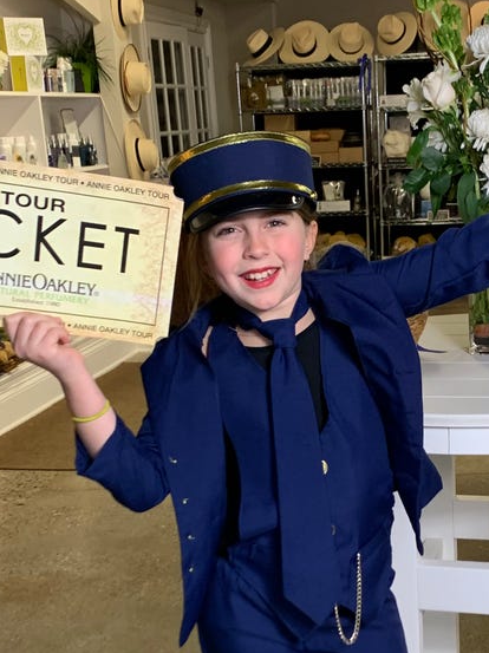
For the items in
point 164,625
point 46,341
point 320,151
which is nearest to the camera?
point 46,341

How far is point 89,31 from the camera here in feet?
23.6

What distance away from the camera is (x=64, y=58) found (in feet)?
22.2

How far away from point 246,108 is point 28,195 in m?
7.69

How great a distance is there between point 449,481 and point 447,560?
25cm

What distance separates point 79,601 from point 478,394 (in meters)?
2.02

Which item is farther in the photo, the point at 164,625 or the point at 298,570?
the point at 164,625

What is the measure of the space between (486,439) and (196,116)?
8.13m

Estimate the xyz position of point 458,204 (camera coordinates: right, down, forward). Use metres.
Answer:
(0.41, -0.23, 2.16)

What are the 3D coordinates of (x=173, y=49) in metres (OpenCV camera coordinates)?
(-0.53, -2.11, 9.06)

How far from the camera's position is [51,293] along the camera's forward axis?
1.37 metres

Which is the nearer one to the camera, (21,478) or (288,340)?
(288,340)

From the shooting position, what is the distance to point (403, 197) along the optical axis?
337 inches

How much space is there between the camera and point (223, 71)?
10.3 meters

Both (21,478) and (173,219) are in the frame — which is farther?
(21,478)

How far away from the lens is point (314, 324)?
164 centimetres

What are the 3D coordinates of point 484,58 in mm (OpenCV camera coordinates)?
(457, -503, 2155)

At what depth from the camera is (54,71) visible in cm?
659

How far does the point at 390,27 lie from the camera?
335 inches

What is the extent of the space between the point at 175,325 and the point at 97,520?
278 cm

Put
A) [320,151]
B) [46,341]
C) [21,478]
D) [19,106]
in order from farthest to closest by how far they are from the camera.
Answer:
[320,151] > [19,106] > [21,478] > [46,341]

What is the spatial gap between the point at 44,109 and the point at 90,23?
71cm

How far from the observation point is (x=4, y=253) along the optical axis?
54.1 inches
